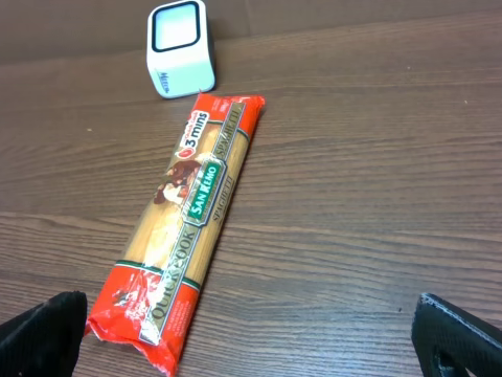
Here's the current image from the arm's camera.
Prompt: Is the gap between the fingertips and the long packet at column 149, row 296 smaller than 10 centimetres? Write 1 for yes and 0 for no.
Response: 0

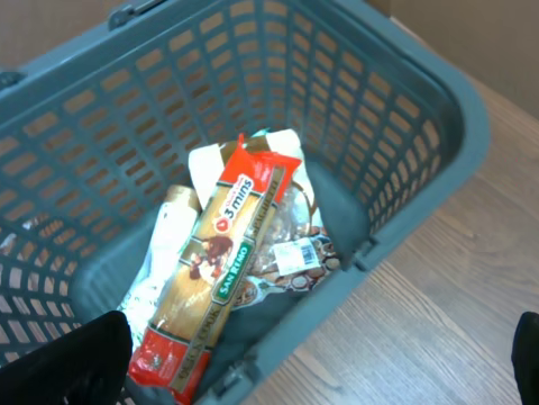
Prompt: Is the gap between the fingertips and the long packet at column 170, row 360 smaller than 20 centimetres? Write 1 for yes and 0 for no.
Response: 0

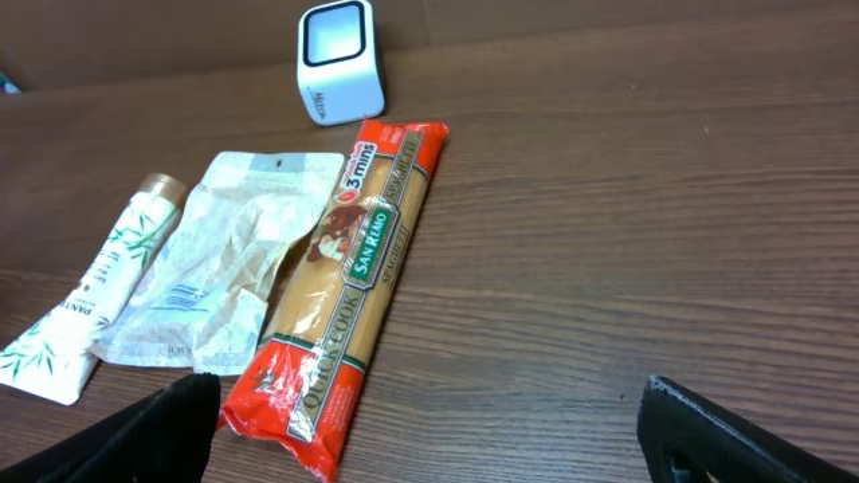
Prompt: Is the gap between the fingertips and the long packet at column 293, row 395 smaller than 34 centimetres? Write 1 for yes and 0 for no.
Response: 1

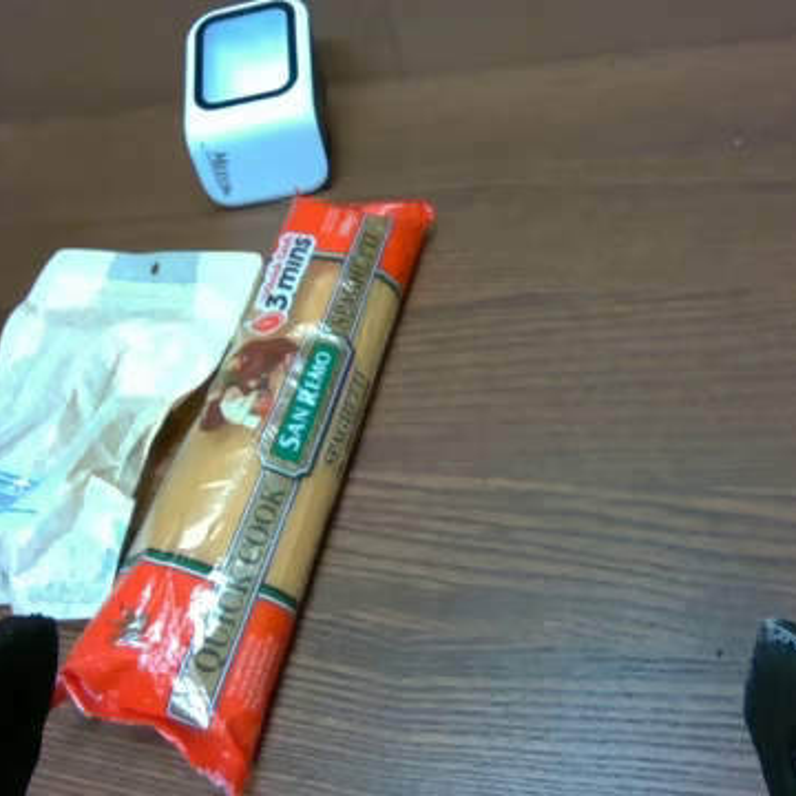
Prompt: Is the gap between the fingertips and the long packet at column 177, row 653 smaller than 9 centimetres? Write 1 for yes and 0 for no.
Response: 0

